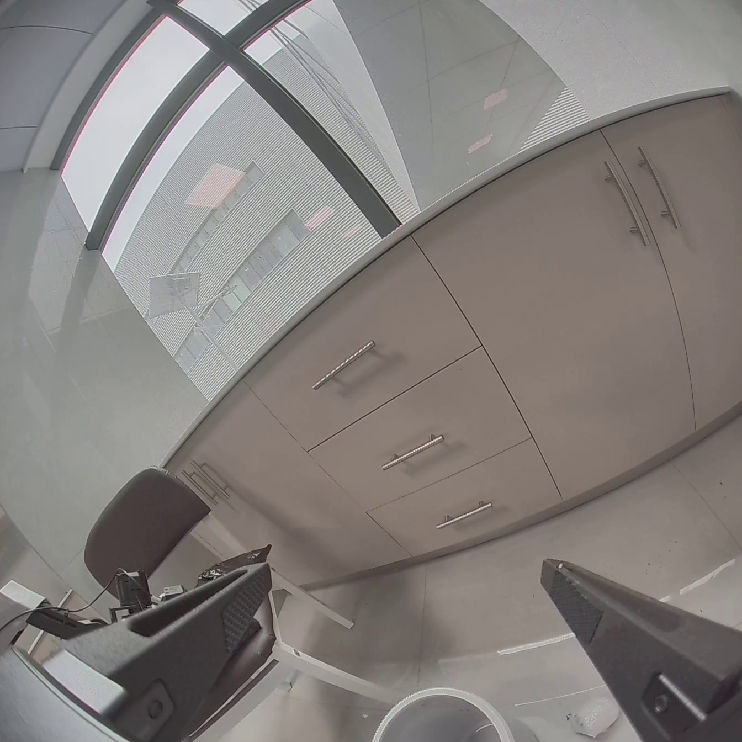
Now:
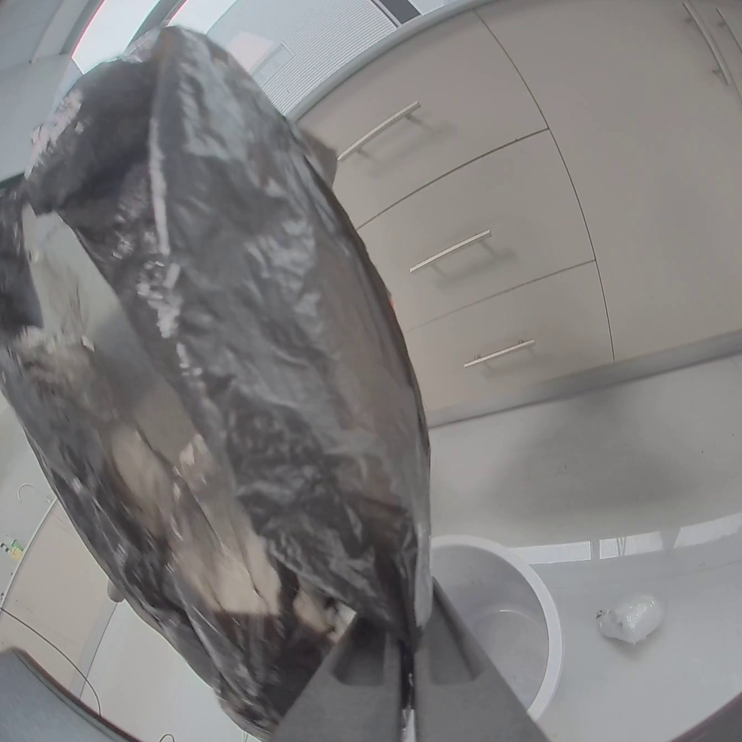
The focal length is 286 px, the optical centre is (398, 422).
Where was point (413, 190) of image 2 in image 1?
[378, 406]
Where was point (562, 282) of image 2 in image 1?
[508, 457]
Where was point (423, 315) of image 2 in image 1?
[397, 492]
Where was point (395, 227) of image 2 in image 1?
[366, 432]
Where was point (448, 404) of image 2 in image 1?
[431, 550]
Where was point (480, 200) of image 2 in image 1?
[432, 410]
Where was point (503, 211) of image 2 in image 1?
[452, 415]
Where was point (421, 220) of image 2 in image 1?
[387, 427]
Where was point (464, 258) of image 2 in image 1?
[425, 451]
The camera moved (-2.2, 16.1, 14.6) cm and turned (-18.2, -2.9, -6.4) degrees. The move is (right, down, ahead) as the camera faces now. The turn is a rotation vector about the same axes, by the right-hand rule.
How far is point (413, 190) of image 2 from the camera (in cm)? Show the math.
Same point in image 1: (378, 406)
Lens distortion: too large to triangulate
Depth by eye ≈ 38.1 cm
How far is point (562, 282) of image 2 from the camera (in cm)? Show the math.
Same point in image 1: (508, 457)
Lens distortion: too large to triangulate
Depth by eye ≈ 42.7 cm
